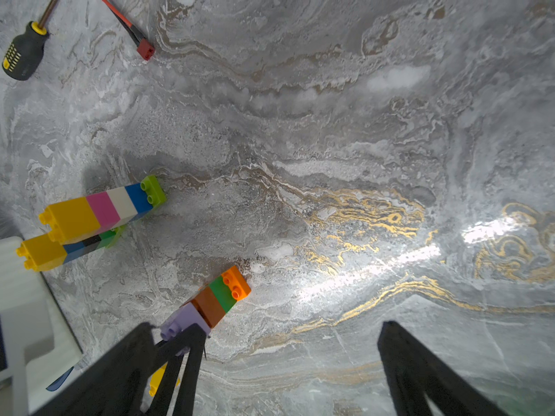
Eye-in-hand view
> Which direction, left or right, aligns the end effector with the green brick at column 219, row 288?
Left
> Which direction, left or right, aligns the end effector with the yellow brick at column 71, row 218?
Left
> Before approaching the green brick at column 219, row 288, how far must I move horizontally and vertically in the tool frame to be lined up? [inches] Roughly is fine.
Left by 2 in, down by 4 in
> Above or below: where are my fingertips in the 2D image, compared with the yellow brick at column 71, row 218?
Below
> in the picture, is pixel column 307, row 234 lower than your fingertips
No
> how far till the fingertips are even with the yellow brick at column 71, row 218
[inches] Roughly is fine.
Roughly 5 in
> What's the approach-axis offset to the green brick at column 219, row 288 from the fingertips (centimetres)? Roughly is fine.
Roughly 11 cm
